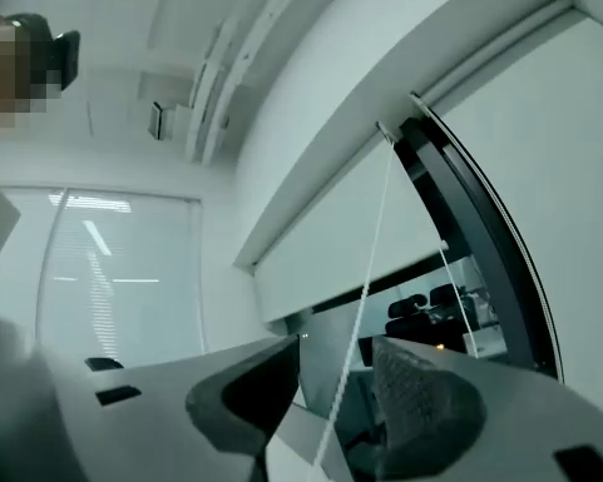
- lens-to-point 182,297 distance: 1.20 meters
- true distance point 272,269 to point 243,291: 0.39 meters
- point 201,252 camera depth: 1.39 meters
- distance point 183,190 to point 182,297: 0.90 meters
- point 188,208 ↔ point 253,291 distance: 0.87 meters
- depth offset point 188,208 relative to point 272,269: 0.31 meters
- point 183,190 distance from lens: 1.53 meters
